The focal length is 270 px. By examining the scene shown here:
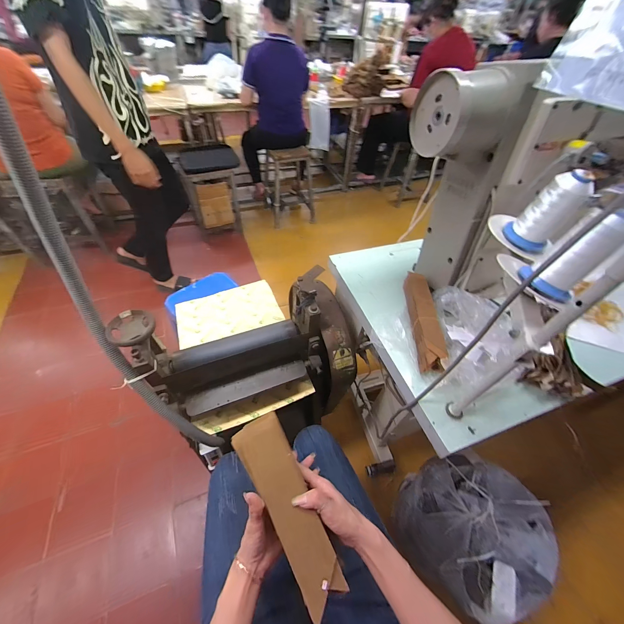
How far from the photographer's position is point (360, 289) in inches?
26.93

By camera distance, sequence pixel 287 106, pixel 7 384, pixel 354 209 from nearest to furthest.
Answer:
pixel 7 384
pixel 287 106
pixel 354 209

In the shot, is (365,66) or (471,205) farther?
(365,66)

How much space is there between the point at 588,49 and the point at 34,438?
1.77 metres

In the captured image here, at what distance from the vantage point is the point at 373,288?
27.19 inches

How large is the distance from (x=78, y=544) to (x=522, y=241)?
1.48 m

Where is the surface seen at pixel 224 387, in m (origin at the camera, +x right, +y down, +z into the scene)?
(-0.217, 0.187, 0.665)

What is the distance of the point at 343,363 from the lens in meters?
0.69

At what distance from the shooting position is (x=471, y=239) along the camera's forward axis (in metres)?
0.54

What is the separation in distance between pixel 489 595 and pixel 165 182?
1.85m

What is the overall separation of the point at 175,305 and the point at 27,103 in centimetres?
117.5

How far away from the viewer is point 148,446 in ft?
3.58

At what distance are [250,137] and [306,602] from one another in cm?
237.2

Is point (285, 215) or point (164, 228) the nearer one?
point (164, 228)

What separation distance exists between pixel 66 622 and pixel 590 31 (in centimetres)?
156.4

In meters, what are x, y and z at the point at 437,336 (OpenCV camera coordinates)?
(0.246, 0.048, 0.528)

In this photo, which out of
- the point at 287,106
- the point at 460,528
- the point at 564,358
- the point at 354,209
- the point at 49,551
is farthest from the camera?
the point at 354,209

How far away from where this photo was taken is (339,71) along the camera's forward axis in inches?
83.05

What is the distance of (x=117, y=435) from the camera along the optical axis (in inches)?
44.13

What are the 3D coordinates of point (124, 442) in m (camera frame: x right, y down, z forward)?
(-0.768, 0.536, 1.102)

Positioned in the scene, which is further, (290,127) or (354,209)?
(354,209)

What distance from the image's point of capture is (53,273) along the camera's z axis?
5.134ft

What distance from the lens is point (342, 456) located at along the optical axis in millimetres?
607
